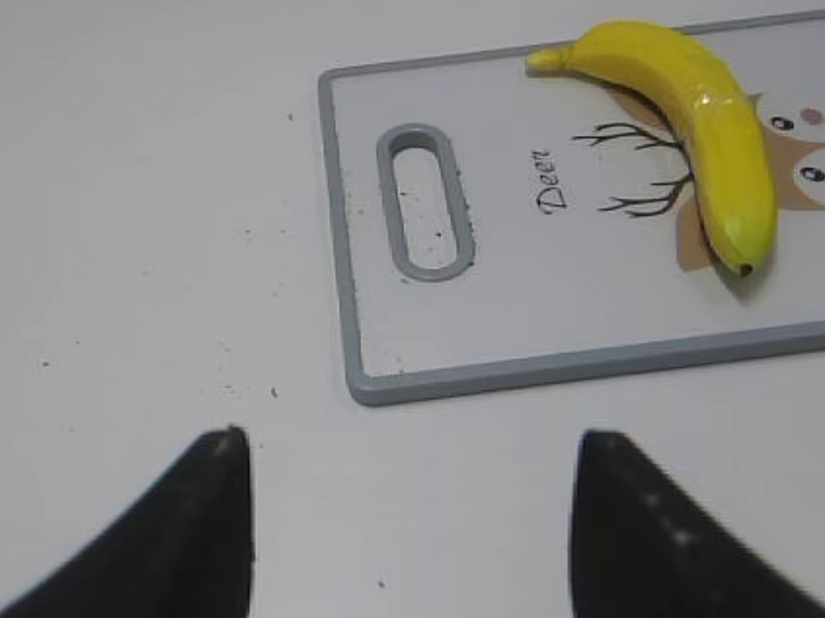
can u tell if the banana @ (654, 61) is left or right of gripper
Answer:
right
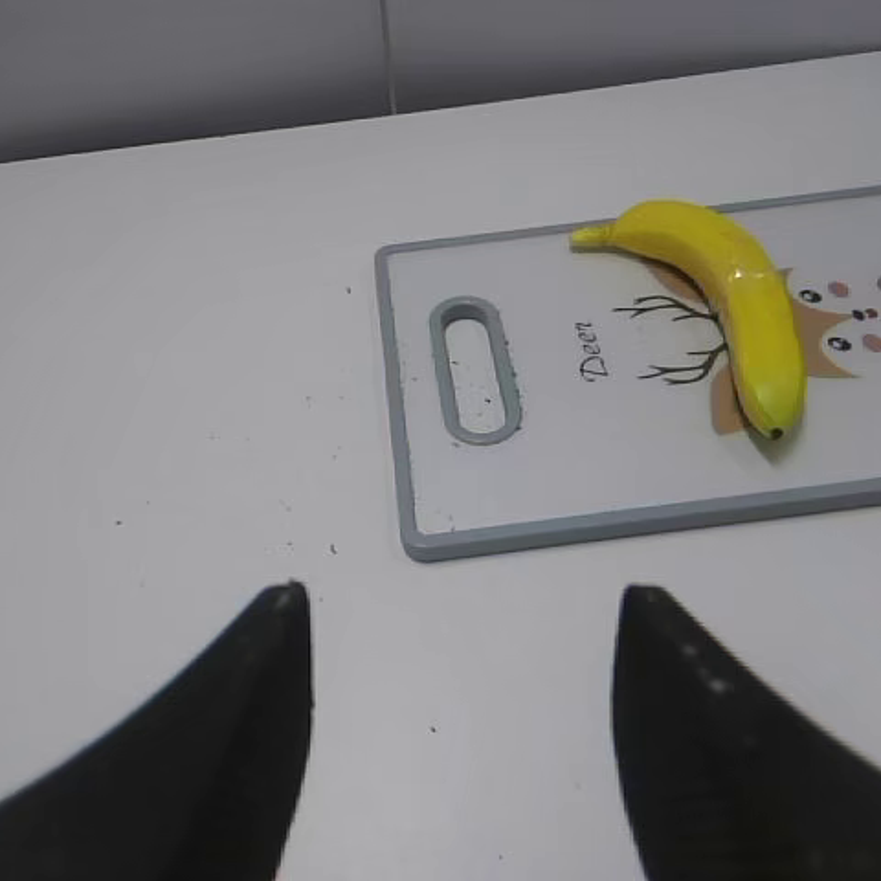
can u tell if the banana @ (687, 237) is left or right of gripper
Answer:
right
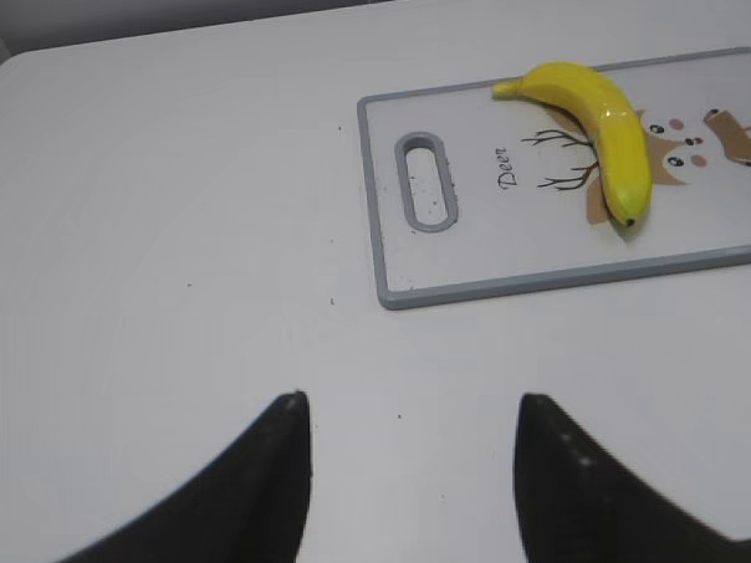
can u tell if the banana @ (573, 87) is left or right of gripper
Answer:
right
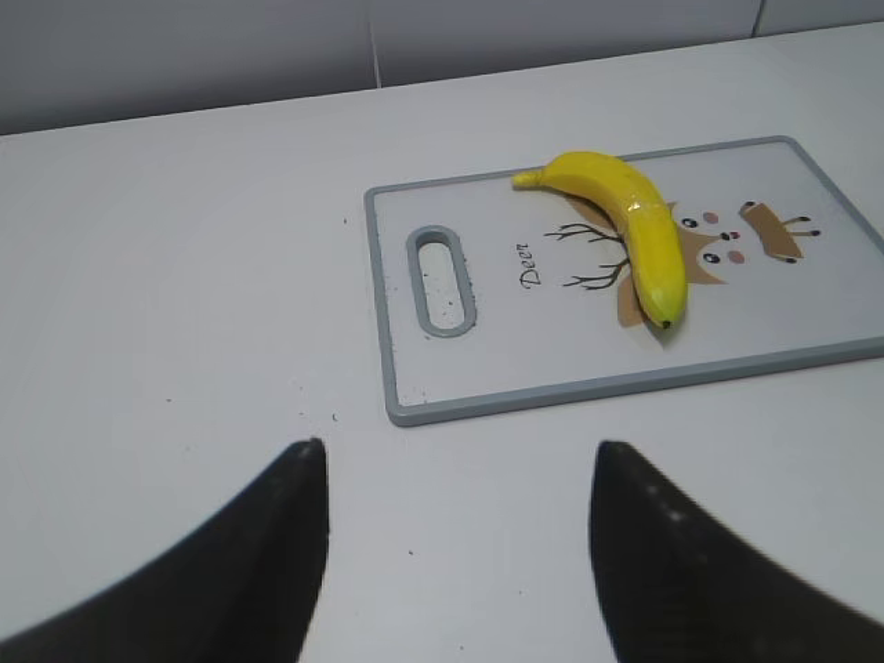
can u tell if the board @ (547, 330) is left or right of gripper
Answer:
right
